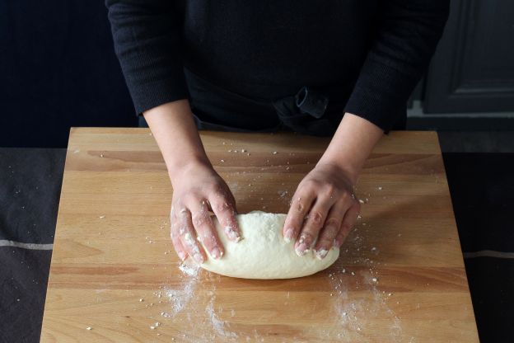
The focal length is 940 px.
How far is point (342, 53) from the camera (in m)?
1.566
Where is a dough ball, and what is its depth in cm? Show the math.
Position in the image: (264, 251)
Edge pixels: (210, 257), (335, 259)
Apparent size = sqrt((335 - 210)**2 + (259 - 257)**2) = 125 px
Real size ~ 19.0 cm
Depth = focal length * real size / apparent size = 940 * 19.0 / 125 = 142.9 cm
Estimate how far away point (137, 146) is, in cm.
166.6
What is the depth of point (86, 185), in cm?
158.9
